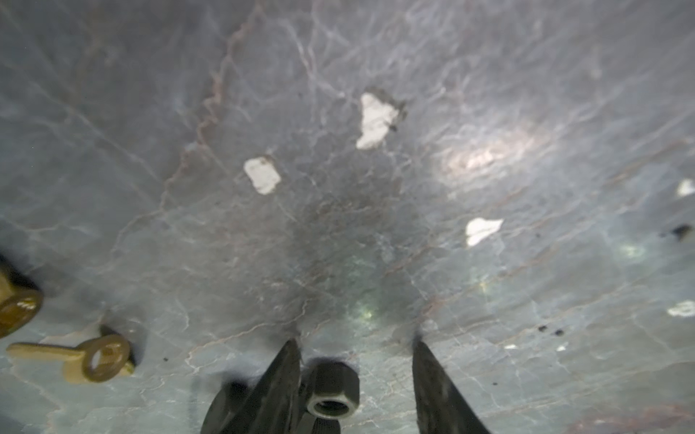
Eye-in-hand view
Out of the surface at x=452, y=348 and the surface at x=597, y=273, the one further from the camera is the surface at x=452, y=348.
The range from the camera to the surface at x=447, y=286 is 0.075 metres.
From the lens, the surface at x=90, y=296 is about 0.079 metres away.
